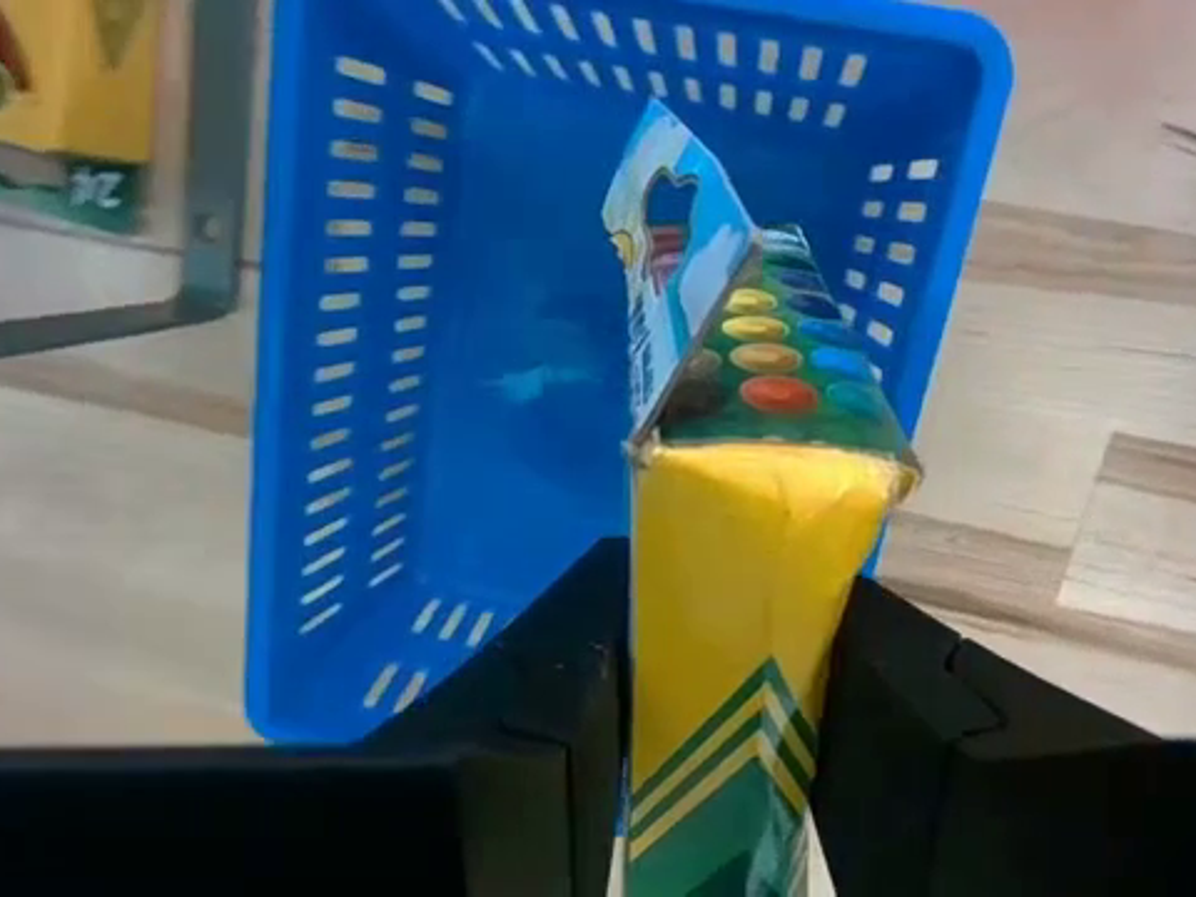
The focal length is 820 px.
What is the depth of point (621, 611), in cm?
8.4
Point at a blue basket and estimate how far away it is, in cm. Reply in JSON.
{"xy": [457, 103], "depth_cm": 17.6}
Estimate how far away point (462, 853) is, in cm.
3.5
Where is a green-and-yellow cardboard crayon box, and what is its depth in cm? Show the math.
Position in the image: (773, 459)
Edges: (634, 501), (908, 491)
Apparent size = √((908 - 634)² + (501 - 491)²) = 274 px
Real size ≈ 2.4 cm
Distance from the camera = focal length · real size / apparent size = 820 · 2.4 / 274 = 7.2 cm
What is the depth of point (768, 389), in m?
0.08
